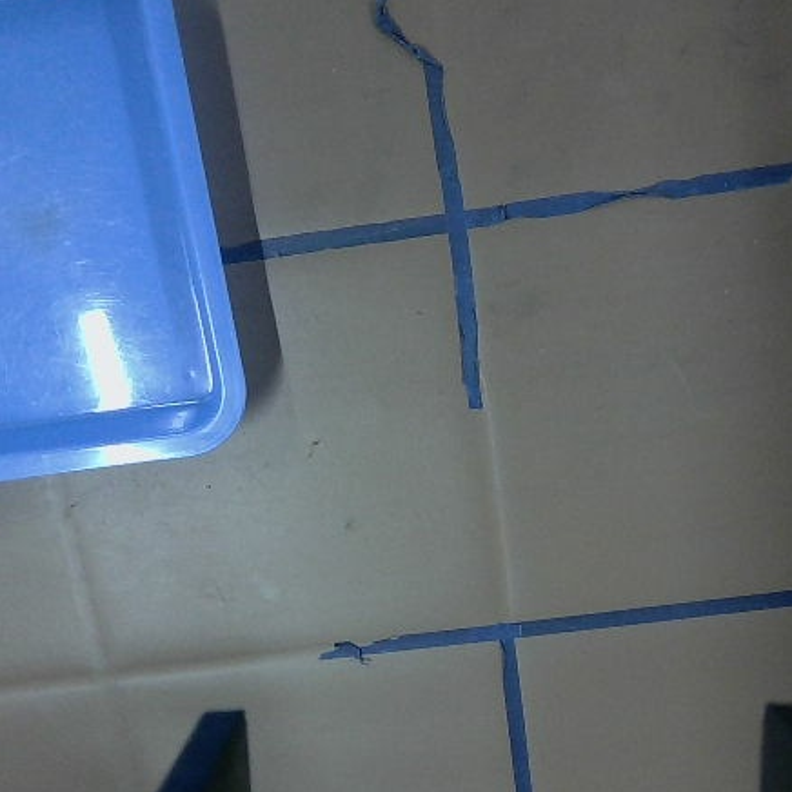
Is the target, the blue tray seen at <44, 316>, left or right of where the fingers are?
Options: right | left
left
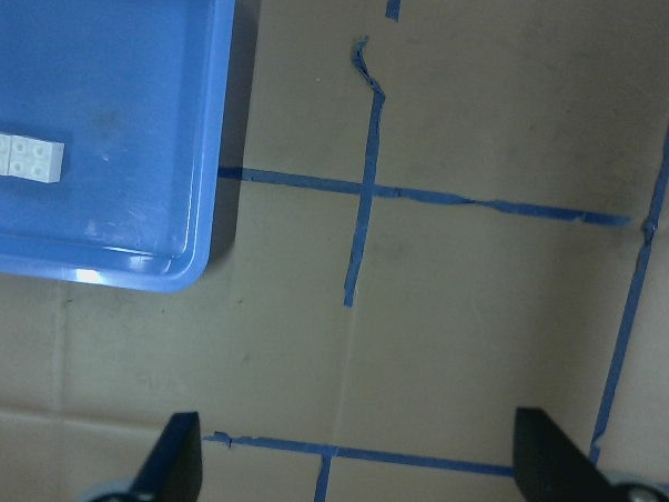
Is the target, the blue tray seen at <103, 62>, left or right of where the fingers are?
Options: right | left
left
